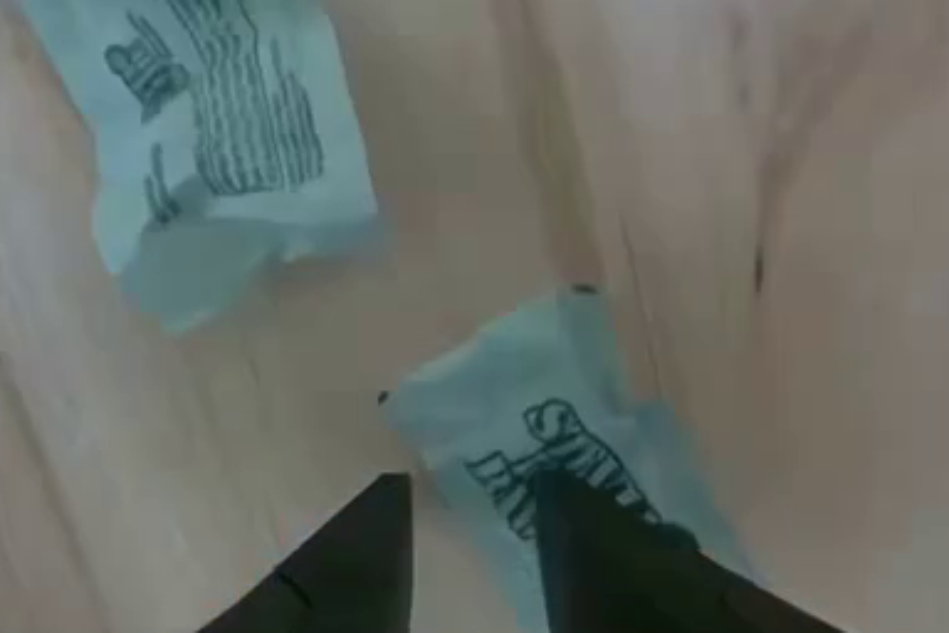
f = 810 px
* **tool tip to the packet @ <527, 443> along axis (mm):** 7
